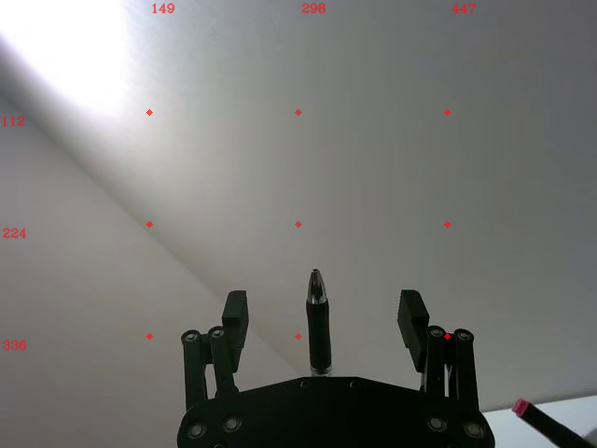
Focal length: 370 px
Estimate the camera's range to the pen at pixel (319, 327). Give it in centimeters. Approx. 18.2 cm.
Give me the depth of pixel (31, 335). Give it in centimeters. Approx. 76.5 cm.
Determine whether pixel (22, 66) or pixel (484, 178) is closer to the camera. Pixel (484, 178).
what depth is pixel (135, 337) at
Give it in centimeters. Approx. 84.4 cm.
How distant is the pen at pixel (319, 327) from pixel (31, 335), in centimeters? Approx. 83.9 cm.
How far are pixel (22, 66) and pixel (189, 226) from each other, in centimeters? Approx. 59.3 cm.
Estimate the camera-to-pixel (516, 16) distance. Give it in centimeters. Approx. 27.7 cm.
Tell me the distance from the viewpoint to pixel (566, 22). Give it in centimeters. Approx. 26.2 cm.
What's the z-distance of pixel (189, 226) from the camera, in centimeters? Approx. 85.7 cm.
